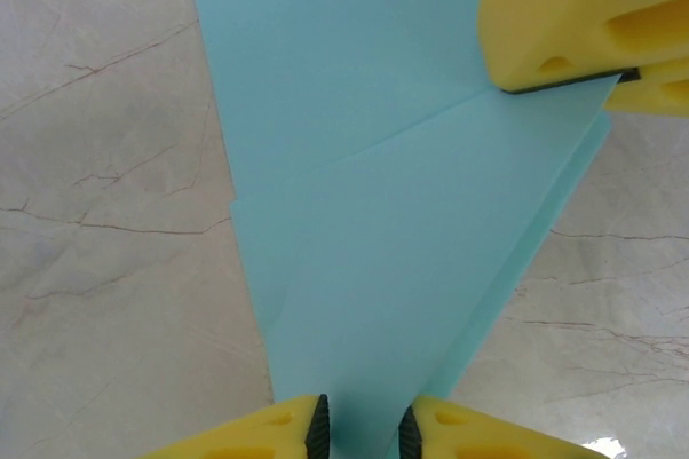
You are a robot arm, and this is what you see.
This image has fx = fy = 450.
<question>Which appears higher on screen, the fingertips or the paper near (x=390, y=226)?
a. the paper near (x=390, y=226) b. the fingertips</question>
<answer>a</answer>
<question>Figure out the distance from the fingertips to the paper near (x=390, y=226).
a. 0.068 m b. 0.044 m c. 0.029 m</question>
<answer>b</answer>
